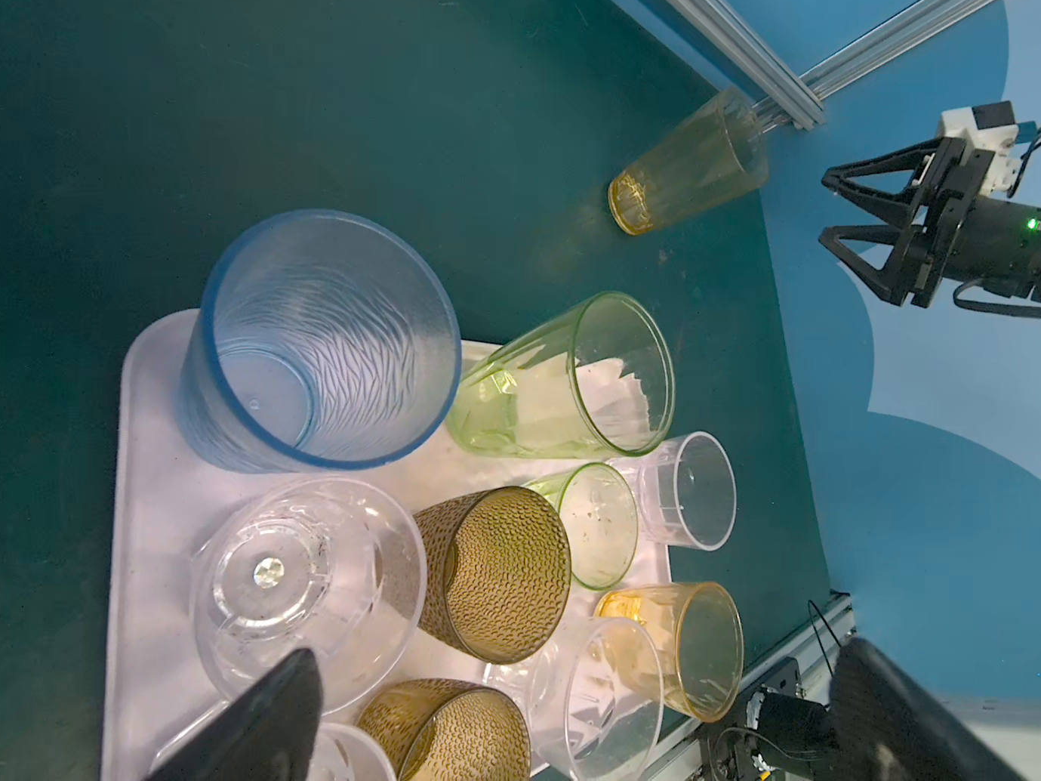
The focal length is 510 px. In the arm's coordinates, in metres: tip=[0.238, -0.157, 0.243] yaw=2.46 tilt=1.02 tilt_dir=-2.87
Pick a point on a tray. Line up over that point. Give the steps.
Tray: pixel (176, 495)
Going straight down, the gripper lands at: (253, 596)
Offset right in the image ≈ -0.038 m
Offset up in the image ≈ 0.042 m
Image right, in the arm's axes = (cos(yaw), sin(yaw)) = (cos(2.46), sin(2.46)) = (-0.777, 0.630)
Image up, in the arm's axes = (-sin(yaw), cos(yaw)) = (-0.630, -0.777)
Move = offset right * image right + offset up * image up = -0.038 * (-0.777, 0.630) + 0.042 * (-0.630, -0.777) = (0.003, -0.057) m
Target = tip + move = (0.238, -0.157) + (0.003, -0.057) = (0.241, -0.214) m
Distance to move = sqrt(0.003^2 + (-0.057)^2) = 0.057 m
Already lined up (within 0.02 m)? 0.057 >= 0.02, so no
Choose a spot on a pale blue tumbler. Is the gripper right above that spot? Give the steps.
Pale blue tumbler: pixel (322, 360)
Going straight down, the gripper lands at: (253, 596)
Offset right in the image ≈ 0.006 m
Offset up in the image ≈ 0.104 m
Image right, in the arm's axes = (cos(yaw), sin(yaw)) = (cos(2.46), sin(2.46)) = (-0.777, 0.630)
Image up, in the arm's axes = (-sin(yaw), cos(yaw)) = (-0.630, -0.777)
Move = offset right * image right + offset up * image up = 0.006 * (-0.777, 0.630) + 0.104 * (-0.630, -0.777) = (-0.070, -0.077) m
Target = tip + move = (0.238, -0.157) + (-0.070, -0.077) = (0.168, -0.234) m
Distance to move = sqrt((-0.070)^2 + (-0.077)^2) = 0.104 m
Lined up (within 0.02 m)? 0.104 >= 0.02, so no
